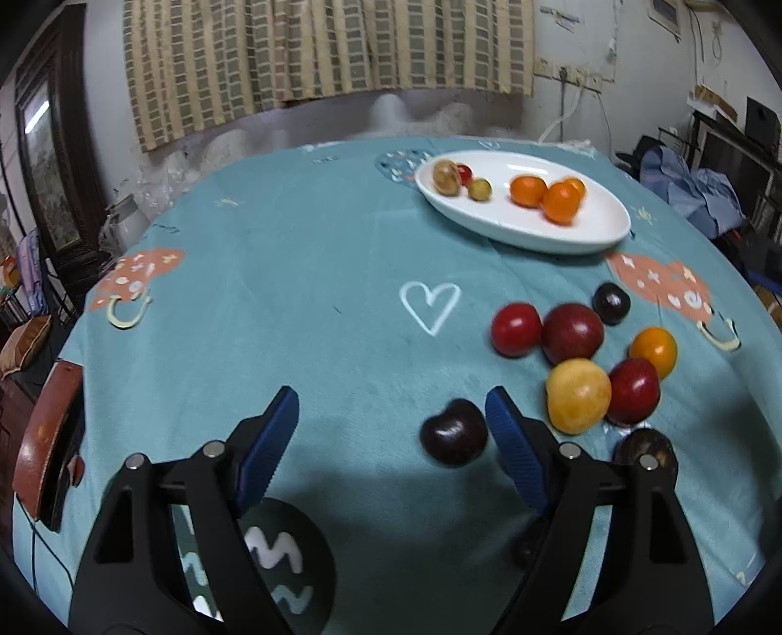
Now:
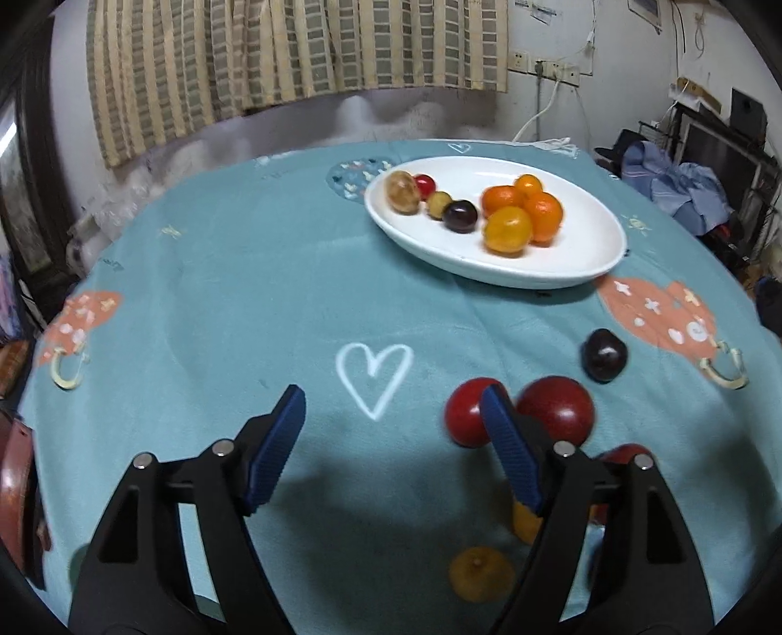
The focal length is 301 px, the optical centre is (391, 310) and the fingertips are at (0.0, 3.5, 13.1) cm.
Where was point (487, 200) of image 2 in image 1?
[516, 187]
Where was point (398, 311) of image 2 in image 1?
[447, 262]
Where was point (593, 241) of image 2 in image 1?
[604, 221]
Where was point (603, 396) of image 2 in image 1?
[610, 334]
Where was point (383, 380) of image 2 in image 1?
[438, 308]
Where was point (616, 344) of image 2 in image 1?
[621, 295]
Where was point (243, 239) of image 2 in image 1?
[306, 208]
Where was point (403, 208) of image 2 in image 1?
[446, 191]
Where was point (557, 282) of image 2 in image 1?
[573, 246]
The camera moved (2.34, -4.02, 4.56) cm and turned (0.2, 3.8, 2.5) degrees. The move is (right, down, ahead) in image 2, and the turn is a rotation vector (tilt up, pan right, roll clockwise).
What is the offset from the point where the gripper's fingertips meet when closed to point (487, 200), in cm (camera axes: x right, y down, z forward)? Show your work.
Match in image 1: (516, 187)
Lens distortion: too large to triangulate
Depth by eye: about 25.8 cm
Right of the camera: about 9.0 cm
Down from the camera: about -10.3 cm
Offset = (right, down, depth) - fingertips = (9.0, -10.3, 25.8) - (0.0, 3.5, 13.1) = (9.0, -13.8, 12.7) cm
Is that point where the fingertips would close? no
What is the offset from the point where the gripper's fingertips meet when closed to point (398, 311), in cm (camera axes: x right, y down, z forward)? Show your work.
Match in image 1: (447, 262)
Lens distortion: small
Corrected for the turn = (447, 262) rotated by (-0.2, -3.8, -2.5) degrees = (424, 262)
Shift in y = 262 - 311 = -49 px
Pixels from centre = 262 - 310 = -48 px
Depth = (focal length * move down - pixels from centre * move ahead) / shift = (301 * (-4.02) - (-48) * 4.56) / (-49) = (-1210.02 - (-218.88)) / (-49) = -991.14 / (-49) = 20.2 cm
Right of the camera = (x - centre x) * depth / focal length = (398 - 391) * 20.2 / 301 = 0.5 cm
Down from the camera = (y - centre y) * depth / focal length = (311 - 310) * 20.2 / 301 = 0.1 cm
Offset = (right, down, depth) - fingertips = (0.5, 0.1, 20.2) - (0.0, 3.5, 13.1) = (0.5, -3.4, 7.1) cm
Is that point where the fingertips would close? no
